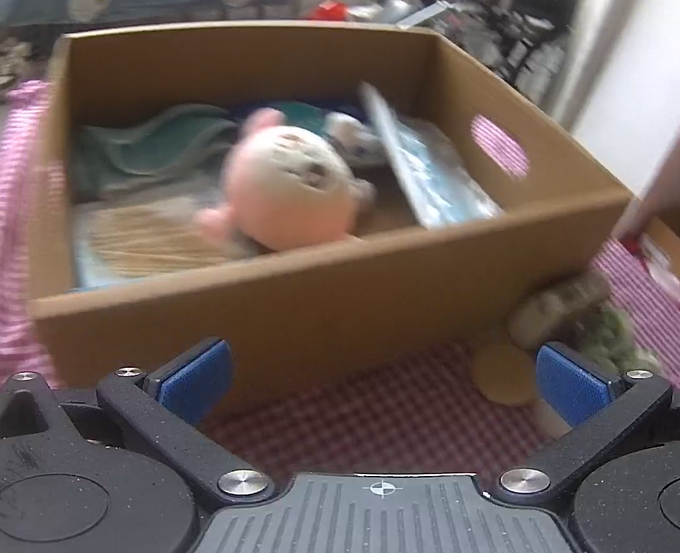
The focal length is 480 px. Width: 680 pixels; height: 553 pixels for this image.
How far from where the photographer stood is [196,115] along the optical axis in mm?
362

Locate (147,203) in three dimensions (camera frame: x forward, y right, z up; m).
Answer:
(0.308, -0.134, 0.047)

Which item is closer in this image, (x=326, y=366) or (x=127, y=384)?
(x=127, y=384)

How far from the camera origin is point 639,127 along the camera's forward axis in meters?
0.875

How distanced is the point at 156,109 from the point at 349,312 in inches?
10.34

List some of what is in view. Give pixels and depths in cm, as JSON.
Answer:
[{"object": "cardboard box", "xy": [319, 303], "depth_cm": 19.8}, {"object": "teal cloth", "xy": [154, 151], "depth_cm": 33.2}, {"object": "plastic packet", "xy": [428, 170], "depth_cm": 36.9}, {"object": "pink plush toy", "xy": [287, 189], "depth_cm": 27.8}]

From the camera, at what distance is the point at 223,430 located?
0.793 ft

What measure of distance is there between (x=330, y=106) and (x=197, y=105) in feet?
0.404

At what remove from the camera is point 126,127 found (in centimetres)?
35.7

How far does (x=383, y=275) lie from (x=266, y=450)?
0.114 m

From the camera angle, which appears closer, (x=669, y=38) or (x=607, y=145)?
(x=669, y=38)

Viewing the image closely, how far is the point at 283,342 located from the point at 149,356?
0.061m

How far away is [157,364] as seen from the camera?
0.180m

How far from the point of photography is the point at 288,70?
1.272 ft

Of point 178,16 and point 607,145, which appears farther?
point 178,16

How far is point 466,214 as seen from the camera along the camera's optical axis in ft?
1.186

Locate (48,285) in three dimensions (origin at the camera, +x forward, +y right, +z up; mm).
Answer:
(177, -125, -7)

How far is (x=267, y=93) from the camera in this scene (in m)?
0.394
